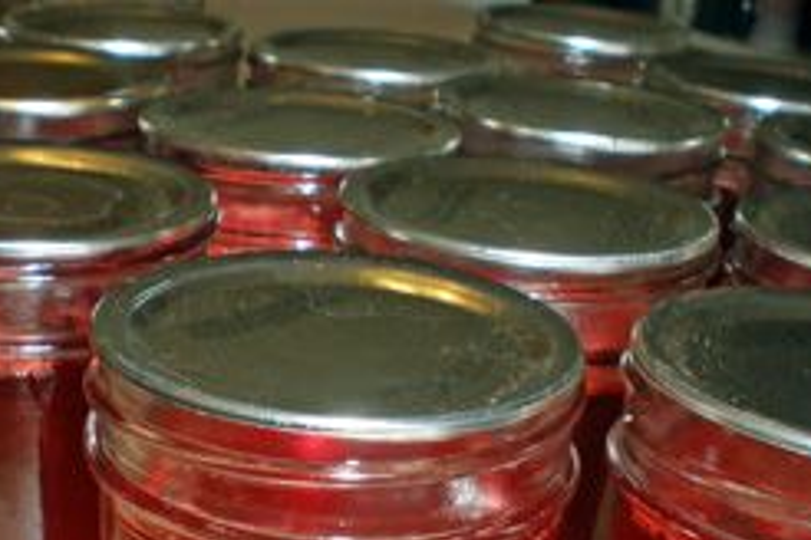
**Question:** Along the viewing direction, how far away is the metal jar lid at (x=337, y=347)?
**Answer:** about 42 cm

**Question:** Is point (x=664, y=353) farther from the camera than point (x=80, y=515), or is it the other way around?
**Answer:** point (x=80, y=515)

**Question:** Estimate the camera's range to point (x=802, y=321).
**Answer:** about 45 cm

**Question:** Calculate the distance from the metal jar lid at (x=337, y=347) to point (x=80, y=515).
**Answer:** about 9 cm

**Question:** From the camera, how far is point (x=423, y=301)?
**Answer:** about 45 cm

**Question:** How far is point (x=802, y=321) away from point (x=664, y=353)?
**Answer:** about 4 cm

